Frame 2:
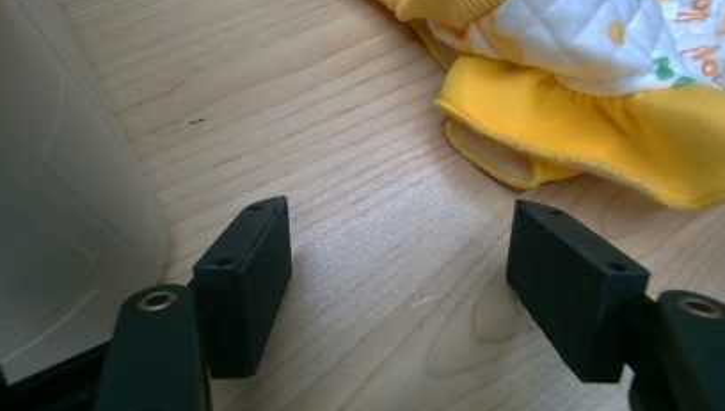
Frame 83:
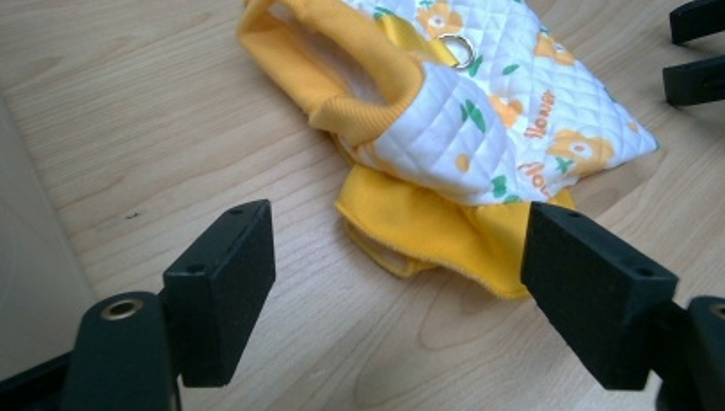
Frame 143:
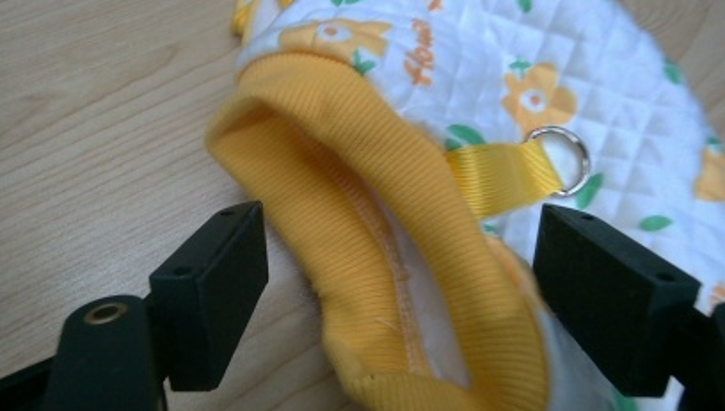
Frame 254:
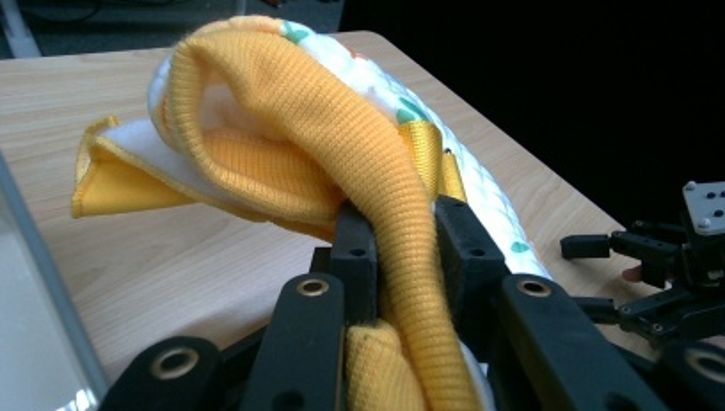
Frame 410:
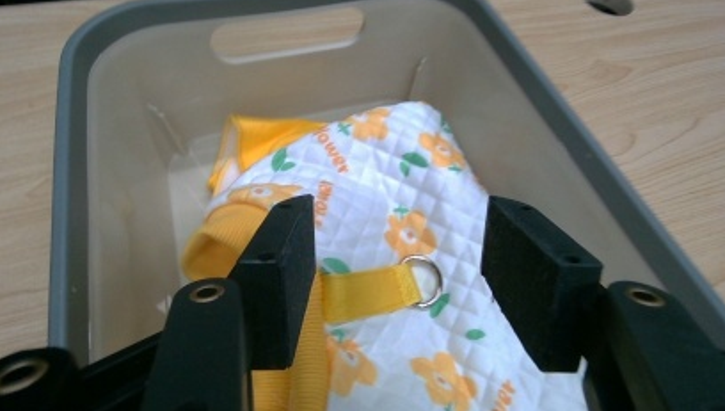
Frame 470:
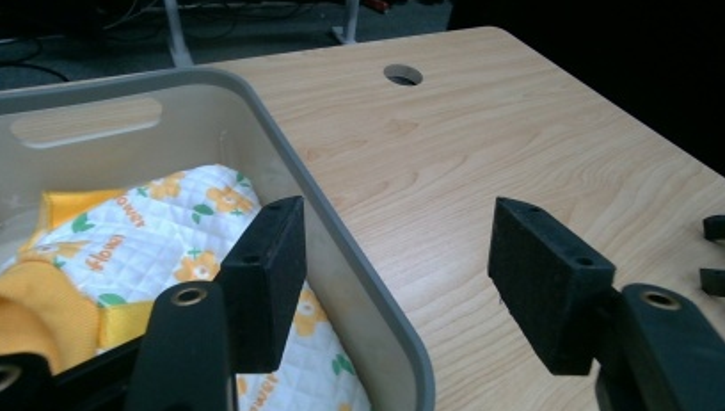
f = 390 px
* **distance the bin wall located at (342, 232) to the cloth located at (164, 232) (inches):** 5
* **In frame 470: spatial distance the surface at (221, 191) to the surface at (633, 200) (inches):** 15
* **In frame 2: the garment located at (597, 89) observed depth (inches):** 4
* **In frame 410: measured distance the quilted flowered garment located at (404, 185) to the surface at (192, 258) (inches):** 4
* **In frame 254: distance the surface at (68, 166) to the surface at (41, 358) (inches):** 6
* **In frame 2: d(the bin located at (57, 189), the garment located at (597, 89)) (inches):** 5
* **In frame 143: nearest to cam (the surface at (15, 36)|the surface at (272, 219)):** surface at (272, 219)
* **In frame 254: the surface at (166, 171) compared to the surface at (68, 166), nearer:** surface at (166, 171)
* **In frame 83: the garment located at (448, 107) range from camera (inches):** 6
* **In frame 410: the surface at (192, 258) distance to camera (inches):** 7
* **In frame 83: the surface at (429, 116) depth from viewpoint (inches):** 5
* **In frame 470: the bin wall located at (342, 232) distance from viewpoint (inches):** 8
